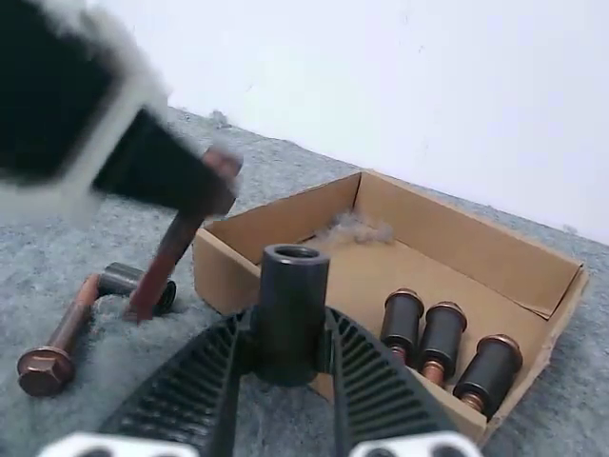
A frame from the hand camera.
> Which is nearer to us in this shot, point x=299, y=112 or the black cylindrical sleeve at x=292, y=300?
The black cylindrical sleeve at x=292, y=300.
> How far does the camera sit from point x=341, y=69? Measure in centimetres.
Approximately 47.7cm.
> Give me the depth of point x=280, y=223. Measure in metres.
Approximately 0.301m.
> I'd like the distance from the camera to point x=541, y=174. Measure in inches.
Approximately 16.5in.
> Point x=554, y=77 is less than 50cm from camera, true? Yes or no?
Yes.
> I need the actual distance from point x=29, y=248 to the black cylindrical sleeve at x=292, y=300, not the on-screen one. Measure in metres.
Approximately 0.228m.
